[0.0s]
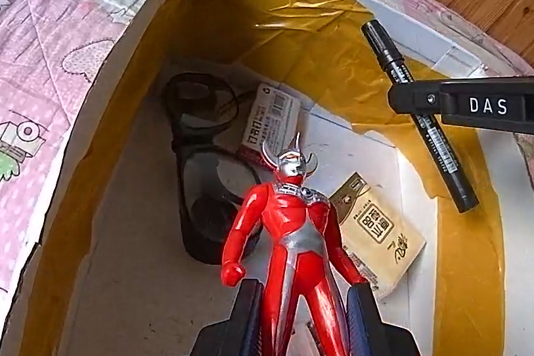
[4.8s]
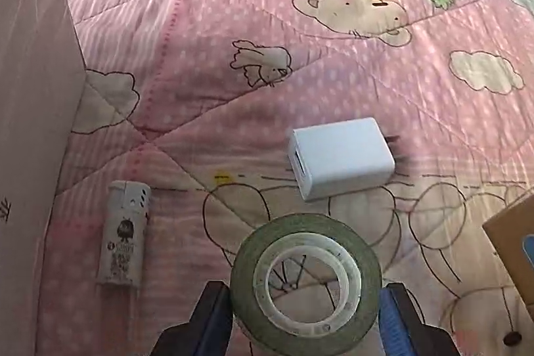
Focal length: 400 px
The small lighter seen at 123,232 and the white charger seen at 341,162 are 100 millimeters apart.
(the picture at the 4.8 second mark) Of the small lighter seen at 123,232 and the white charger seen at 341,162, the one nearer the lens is the small lighter.
